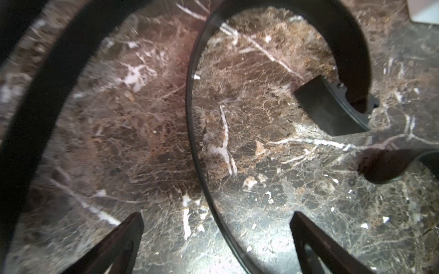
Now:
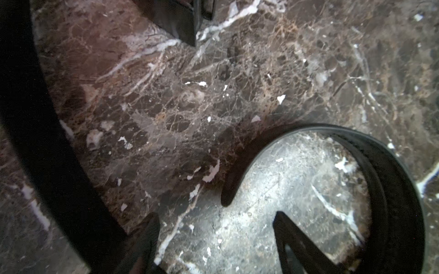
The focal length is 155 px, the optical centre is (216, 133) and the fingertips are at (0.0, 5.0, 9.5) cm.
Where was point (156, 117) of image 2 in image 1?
[297, 189]
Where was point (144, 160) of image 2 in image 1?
[277, 218]
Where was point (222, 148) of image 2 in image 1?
[335, 236]
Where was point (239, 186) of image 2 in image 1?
out of view
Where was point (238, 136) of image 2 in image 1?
[349, 233]
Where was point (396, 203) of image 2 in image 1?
out of view
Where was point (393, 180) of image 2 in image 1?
out of view
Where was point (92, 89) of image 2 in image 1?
[262, 147]
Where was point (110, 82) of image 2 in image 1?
[275, 149]
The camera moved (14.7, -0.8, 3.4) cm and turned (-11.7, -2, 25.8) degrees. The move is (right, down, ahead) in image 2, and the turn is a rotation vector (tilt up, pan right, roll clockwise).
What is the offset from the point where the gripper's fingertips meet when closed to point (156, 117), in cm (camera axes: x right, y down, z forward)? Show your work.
Same point in image 1: (297, 189)
Lens distortion: small
With the camera's turn undone = (297, 189) rotated by (11.7, 2, -25.8) degrees = (311, 116)
Disparity in x = 311 - 156 = 155 px
Pixels from centre = 311 - 216 = 95 px
Depth = (focal length · move right - pixels from centre · move ahead) / disparity = (155 · 14.7 - 95 · 3.4) / 155 = (2278.5 - 323) / 155 = 1955.5 / 155 = 12.6 cm
Right of the camera = (x - centre x) · depth / focal length = (156 - 216) · 12.6 / 155 = -4.9 cm
Down from the camera = (y - centre y) · depth / focal length = (117 - 133) · 12.6 / 155 = -1.3 cm
From the fingertips = (right, down, depth) - fingertips = (-4.9, -1.3, 12.6) - (0.0, 5.0, 9.5) = (-4.9, -6.3, 3.1) cm
Between the fingers? no
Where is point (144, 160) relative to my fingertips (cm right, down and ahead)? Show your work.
Same point in image 1: (277, 218)
Lens distortion: small
With the camera's turn undone = (277, 218) rotated by (11.7, 2, -25.8) degrees = (302, 149)
Disparity in x = 302 - 144 = 158 px
Pixels from centre = 302 - 216 = 86 px
Depth = (focal length · move right - pixels from centre · move ahead) / disparity = (155 · 14.7 - 86 · 3.4) / 158 = (2278.5 - 292.4) / 158 = 1986.1 / 158 = 12.6 cm
Right of the camera = (x - centre x) · depth / focal length = (144 - 216) · 12.6 / 155 = -5.9 cm
Down from the camera = (y - centre y) · depth / focal length = (160 - 133) · 12.6 / 155 = 2.2 cm
From the fingertips = (right, down, depth) - fingertips = (-5.9, 2.2, 12.6) - (0.0, 5.0, 9.5) = (-5.9, -2.8, 3.1) cm
Between the fingers? no
